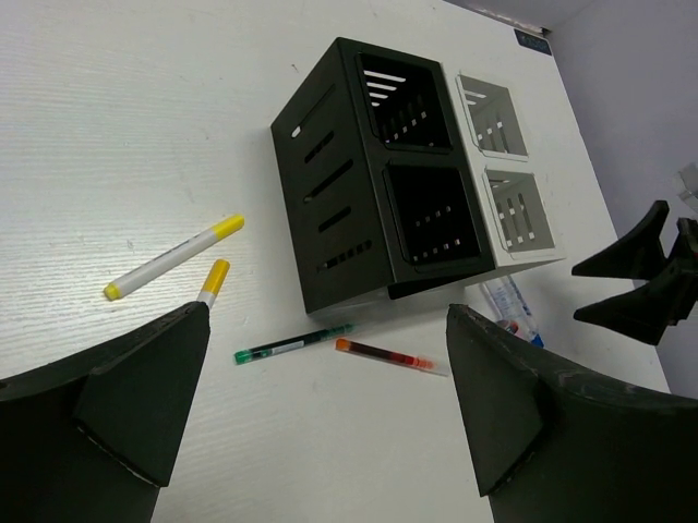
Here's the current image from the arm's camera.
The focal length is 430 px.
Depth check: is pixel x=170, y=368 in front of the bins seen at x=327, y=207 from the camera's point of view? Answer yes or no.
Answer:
yes
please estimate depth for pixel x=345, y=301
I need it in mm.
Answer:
338
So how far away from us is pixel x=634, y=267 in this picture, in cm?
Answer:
49.2
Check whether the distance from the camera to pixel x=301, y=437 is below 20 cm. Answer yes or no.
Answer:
no
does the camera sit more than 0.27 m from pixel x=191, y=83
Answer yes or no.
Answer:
yes
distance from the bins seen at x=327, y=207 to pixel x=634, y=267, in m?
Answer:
0.384
